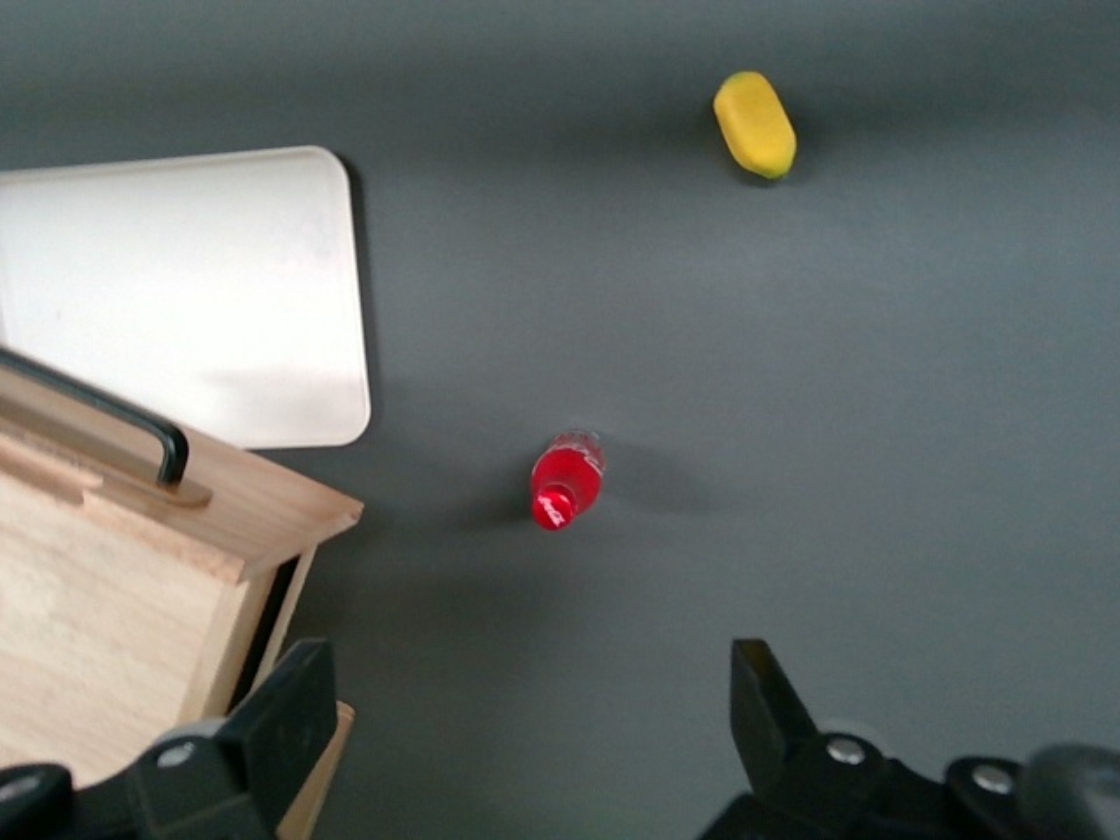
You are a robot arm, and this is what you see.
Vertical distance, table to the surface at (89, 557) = 26.8 cm.
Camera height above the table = 61.0 cm.
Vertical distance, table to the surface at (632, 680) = 0.0 cm.
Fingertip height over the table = 46.5 cm.
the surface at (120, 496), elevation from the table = 30.0 cm.
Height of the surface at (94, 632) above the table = 26.9 cm.
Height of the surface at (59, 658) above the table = 26.8 cm.
